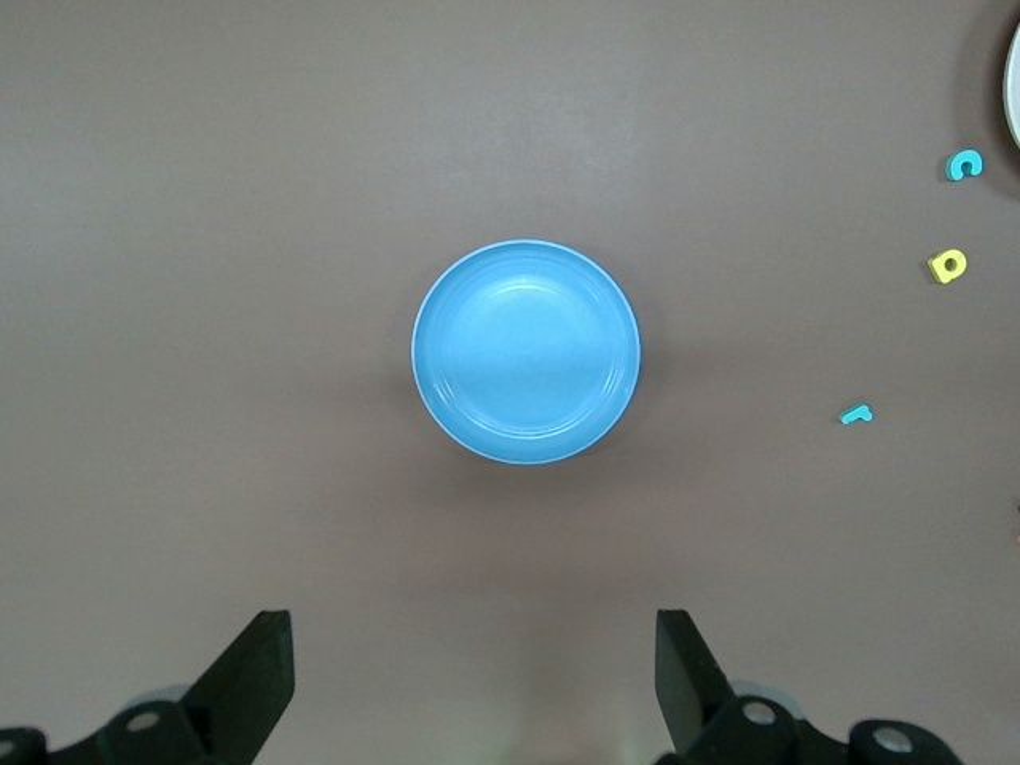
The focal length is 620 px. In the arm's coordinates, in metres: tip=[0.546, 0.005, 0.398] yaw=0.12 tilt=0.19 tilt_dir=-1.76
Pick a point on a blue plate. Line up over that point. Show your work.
Blue plate: at (526, 343)
Spot straight below the gripper: (528, 340)
Error right in the picture ~ -0.001 m
Error up in the picture ~ -0.003 m
Picture right, in the arm's axes = (cos(yaw), sin(yaw)) = (cos(0.12), sin(0.12)) = (0.993, 0.120)
Picture up, in the arm's axes = (-sin(yaw), cos(yaw)) = (-0.120, 0.993)
Move = error right * picture right + error up * picture up = -0.001 * (0.993, 0.120) + (-0.003) * (-0.120, 0.993) = (-0.001, -0.003) m
Target = tip + move = (0.546, 0.005) + (-0.001, -0.003) = (0.545, 0.002) m
Distance to move = sqrt((-0.001)**2 + (-0.003)**2) = 0.003 m
Lined up to begin with (within 0.02 m)? 0.003 < 0.02, so yes
